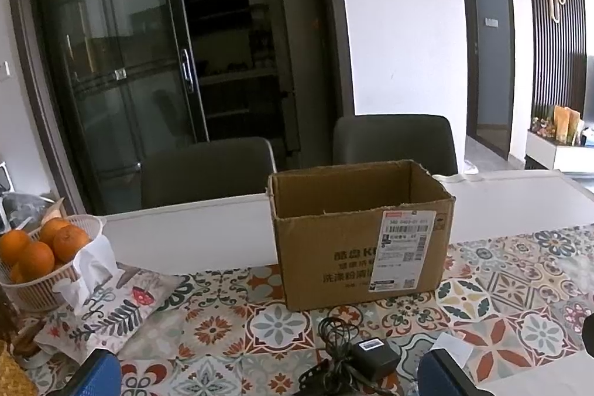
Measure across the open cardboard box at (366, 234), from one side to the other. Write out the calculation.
Physical size ~ 21.0 cm
Edge pixels: (356, 163), (376, 301)
Size in pixels = sqrt((376 - 356)**2 + (301 - 163)**2) = 139 px
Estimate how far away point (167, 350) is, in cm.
47.9
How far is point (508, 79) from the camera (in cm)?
282.4
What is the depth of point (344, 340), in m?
0.46
